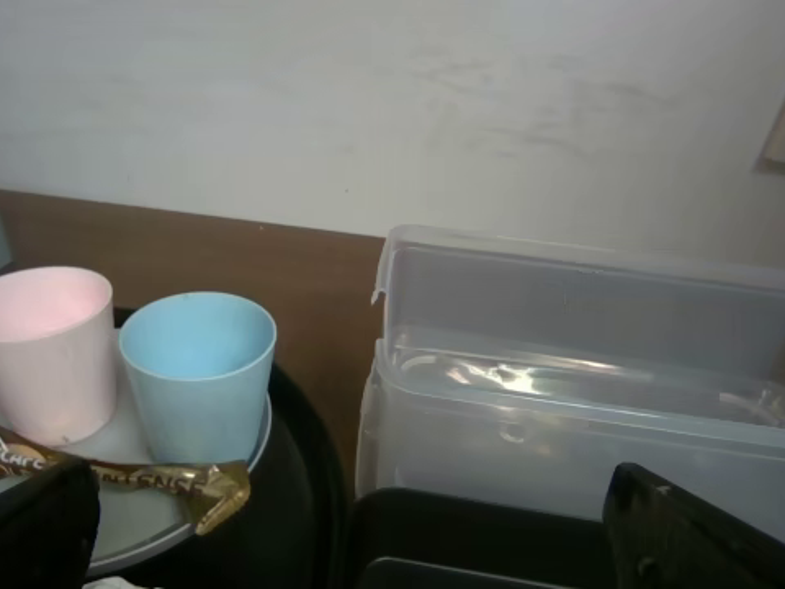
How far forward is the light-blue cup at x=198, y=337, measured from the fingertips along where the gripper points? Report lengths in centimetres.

19.4 cm

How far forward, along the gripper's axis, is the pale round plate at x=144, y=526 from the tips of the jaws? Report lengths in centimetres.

11.6 cm

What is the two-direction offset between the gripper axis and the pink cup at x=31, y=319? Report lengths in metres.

left 0.188 m; down 0.072 m

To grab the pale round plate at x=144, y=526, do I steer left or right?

left

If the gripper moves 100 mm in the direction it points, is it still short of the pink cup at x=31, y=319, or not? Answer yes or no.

yes

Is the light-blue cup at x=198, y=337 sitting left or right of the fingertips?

left

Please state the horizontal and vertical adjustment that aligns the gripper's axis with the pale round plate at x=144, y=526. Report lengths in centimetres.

left 10.1 cm; down 14.1 cm

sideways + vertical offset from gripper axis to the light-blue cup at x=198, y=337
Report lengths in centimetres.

left 8.7 cm; down 7.8 cm

